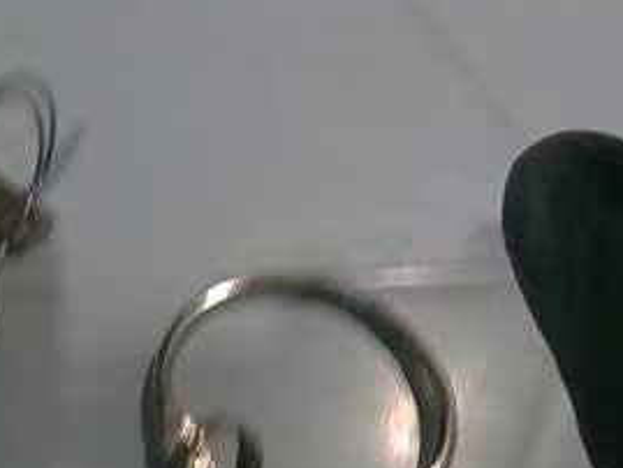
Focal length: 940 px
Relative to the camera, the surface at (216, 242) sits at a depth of 0.149 m.
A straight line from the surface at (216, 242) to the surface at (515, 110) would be 0.068 m long.
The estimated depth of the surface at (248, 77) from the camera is 0.175 m.
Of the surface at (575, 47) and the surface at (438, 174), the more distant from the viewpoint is the surface at (575, 47).
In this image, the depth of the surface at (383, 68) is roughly 0.185 m.
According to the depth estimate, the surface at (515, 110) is 0.184 m from the camera.
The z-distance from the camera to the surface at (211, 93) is 0.170 m.
